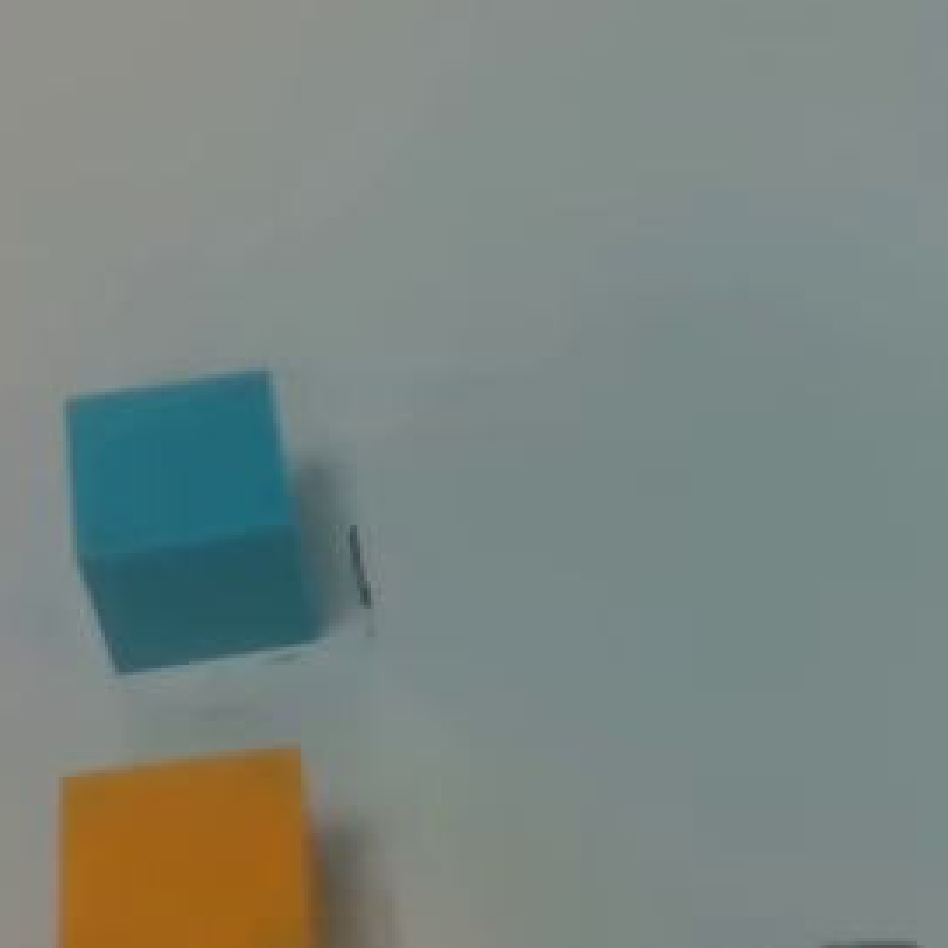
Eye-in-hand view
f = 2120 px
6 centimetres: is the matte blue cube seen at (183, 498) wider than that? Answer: No.
